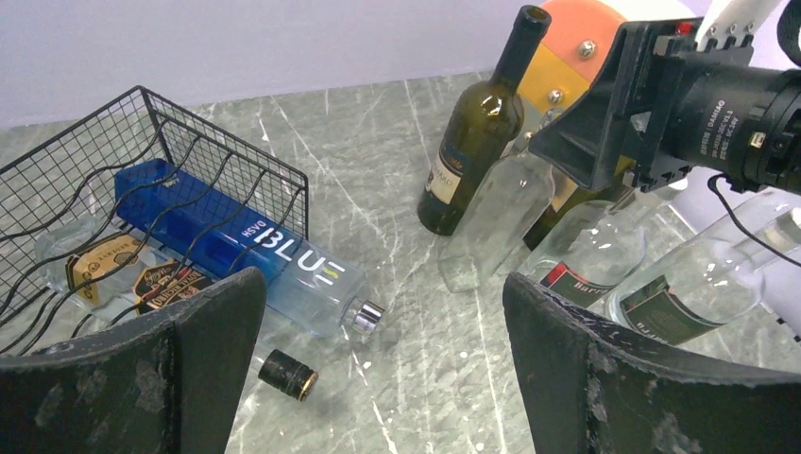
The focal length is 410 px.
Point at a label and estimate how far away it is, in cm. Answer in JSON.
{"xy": [582, 292], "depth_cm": 44.0}
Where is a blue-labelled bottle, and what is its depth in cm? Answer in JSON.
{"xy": [315, 283], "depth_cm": 39.1}
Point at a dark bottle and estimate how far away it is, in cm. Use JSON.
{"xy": [485, 123], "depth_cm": 41.3}
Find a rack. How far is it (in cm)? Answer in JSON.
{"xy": [57, 180], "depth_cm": 48.9}
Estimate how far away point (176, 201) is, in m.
0.42
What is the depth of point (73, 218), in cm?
46.5
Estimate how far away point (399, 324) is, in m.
0.47
